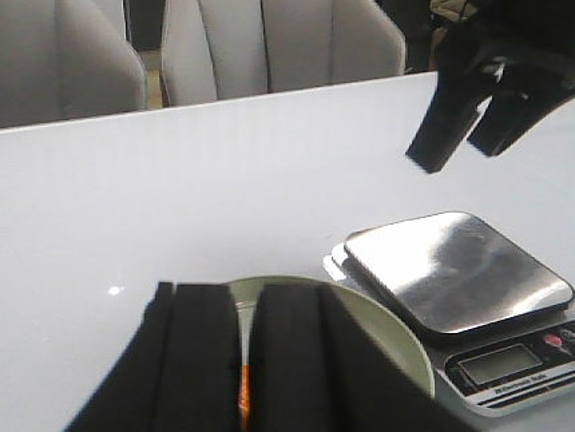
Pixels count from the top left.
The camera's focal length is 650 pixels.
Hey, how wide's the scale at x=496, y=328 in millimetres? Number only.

196

